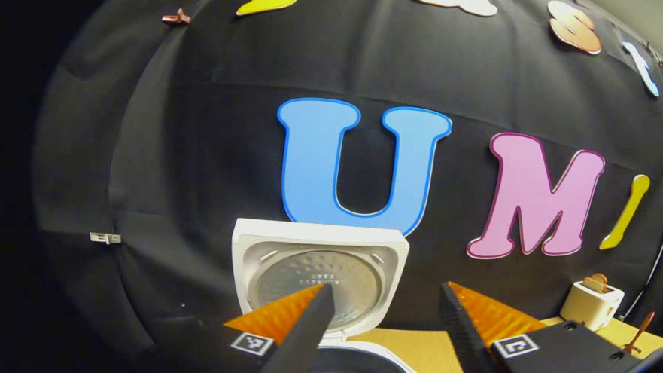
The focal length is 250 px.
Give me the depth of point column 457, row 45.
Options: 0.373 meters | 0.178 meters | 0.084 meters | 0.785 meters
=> 0.373 meters
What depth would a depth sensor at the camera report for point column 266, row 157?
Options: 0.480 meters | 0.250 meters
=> 0.480 meters
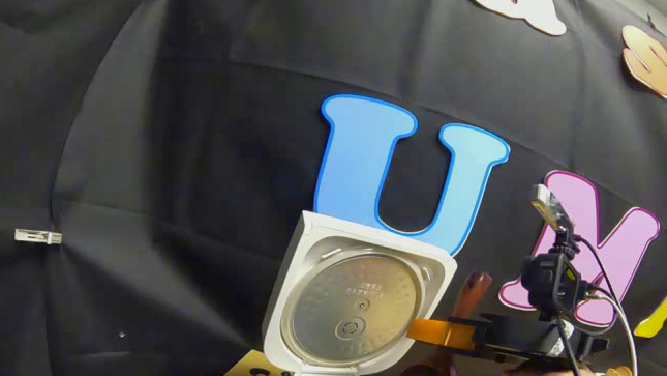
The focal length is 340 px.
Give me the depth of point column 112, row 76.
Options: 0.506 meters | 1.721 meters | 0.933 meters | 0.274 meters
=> 0.506 meters
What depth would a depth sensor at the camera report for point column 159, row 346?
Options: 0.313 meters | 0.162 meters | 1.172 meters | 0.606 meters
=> 0.606 meters
